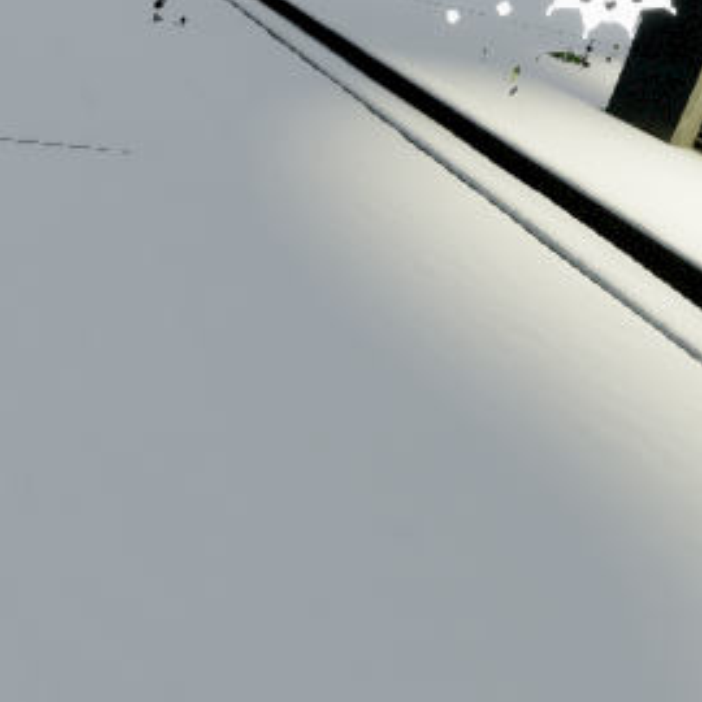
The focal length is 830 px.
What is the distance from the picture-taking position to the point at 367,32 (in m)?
8.39

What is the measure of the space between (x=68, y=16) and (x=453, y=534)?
19.6 feet

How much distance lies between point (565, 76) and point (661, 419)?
280 inches

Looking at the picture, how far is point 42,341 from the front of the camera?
8.58 feet

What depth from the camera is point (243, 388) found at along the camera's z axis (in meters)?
2.69

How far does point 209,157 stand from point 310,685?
329 cm

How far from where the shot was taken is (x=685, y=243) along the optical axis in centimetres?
443

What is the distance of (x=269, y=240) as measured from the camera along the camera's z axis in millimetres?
3776

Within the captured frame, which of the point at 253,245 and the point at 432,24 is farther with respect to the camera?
the point at 432,24

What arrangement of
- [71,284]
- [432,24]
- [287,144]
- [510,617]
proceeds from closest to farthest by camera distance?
1. [510,617]
2. [71,284]
3. [287,144]
4. [432,24]

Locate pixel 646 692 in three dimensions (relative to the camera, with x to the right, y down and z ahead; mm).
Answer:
(702, 799, 2078)

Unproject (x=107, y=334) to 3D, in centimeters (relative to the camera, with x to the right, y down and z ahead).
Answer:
(-80, -7, 275)

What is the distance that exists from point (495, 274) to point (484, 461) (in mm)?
1639

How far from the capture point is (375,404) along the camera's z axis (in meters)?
2.83

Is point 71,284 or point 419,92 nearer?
point 71,284

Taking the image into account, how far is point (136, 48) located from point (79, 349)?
174 inches

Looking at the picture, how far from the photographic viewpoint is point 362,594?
209cm

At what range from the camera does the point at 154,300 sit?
9.91 ft

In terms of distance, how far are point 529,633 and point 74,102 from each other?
3920mm

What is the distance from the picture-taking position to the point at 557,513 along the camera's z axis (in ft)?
8.49

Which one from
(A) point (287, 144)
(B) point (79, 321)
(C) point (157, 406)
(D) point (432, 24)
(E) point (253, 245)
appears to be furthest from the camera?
(D) point (432, 24)

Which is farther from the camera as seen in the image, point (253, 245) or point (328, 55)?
point (328, 55)

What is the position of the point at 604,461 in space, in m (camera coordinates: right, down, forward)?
(0.87, 0.36, 2.92)
